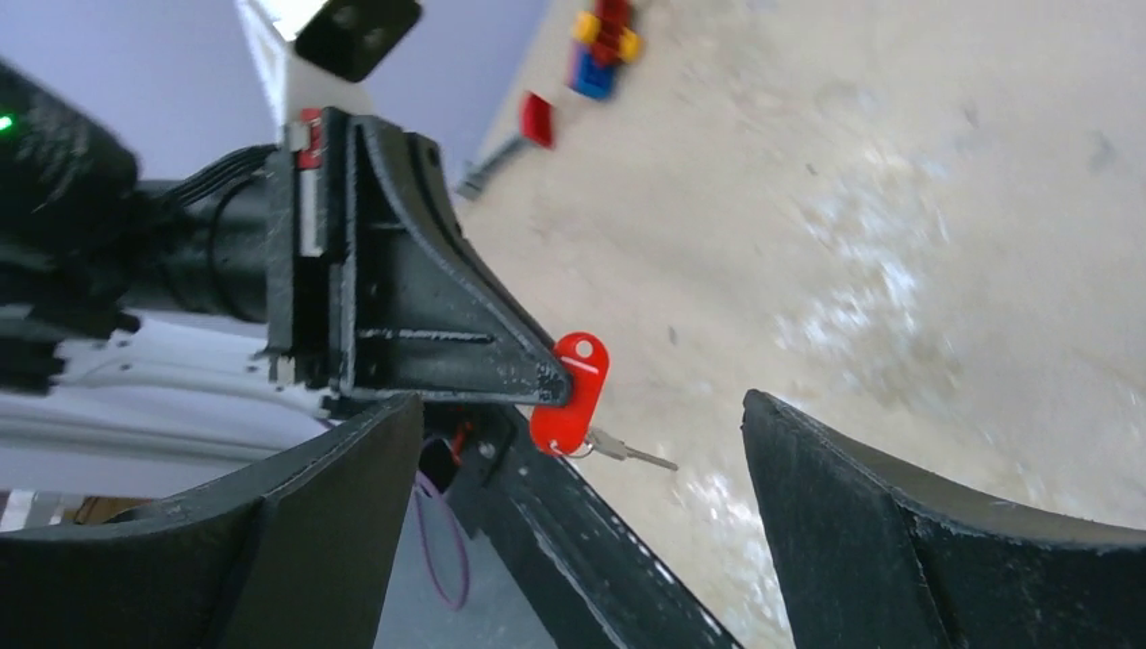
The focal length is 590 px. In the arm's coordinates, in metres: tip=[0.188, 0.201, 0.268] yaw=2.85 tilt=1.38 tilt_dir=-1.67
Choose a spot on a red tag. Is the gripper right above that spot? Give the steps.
Red tag: pixel (558, 425)
Going straight down, the gripper lands at: (921, 541)
Error right in the image ≈ -0.054 m
Error up in the image ≈ 0.027 m
Image right, in the arm's axes = (cos(yaw), sin(yaw)) = (cos(2.85), sin(2.85)) = (-0.958, 0.287)
Image up, in the arm's axes = (-sin(yaw), cos(yaw)) = (-0.287, -0.958)
Move = error right * image right + error up * image up = -0.054 * (-0.958, 0.287) + 0.027 * (-0.287, -0.958) = (0.044, -0.041) m
Goal = tip + move = (0.188, 0.201) + (0.044, -0.041) = (0.232, 0.160) m
Length of the move = sqrt(0.044^2 + (-0.041)^2) = 0.060 m
Lined up (within 0.02 m)? 0.060 >= 0.02, so no
